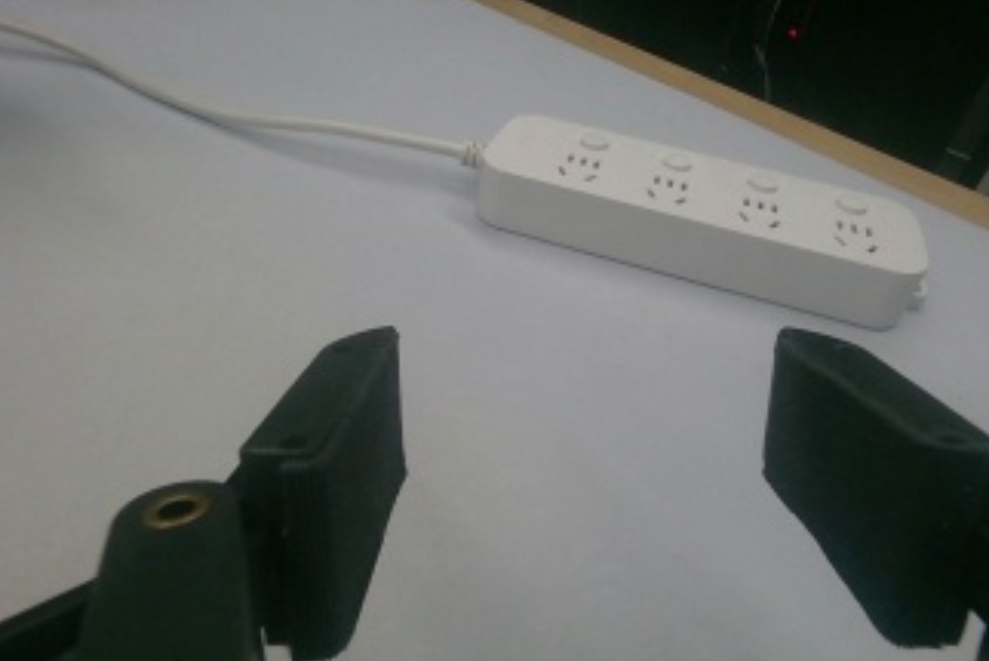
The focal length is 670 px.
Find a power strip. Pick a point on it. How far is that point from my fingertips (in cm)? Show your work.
Where the fingertips would meet: at (564, 370), depth ≈ 11.2 cm
Power strip: at (701, 216), depth ≈ 28.8 cm
Forward = object depth - fingertip depth = 28.8 - 11.2 = 17.6 cm
Right of the fingertips ≈ 7.3 cm
Down from the fingertips ≈ -5.6 cm
Distance = √(forward² + right² + down²) = √(17.6² + 7.3² + (-5.6)²) = 19.9 cm
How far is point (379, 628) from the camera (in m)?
0.17
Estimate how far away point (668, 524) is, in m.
0.21
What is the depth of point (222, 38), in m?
0.47
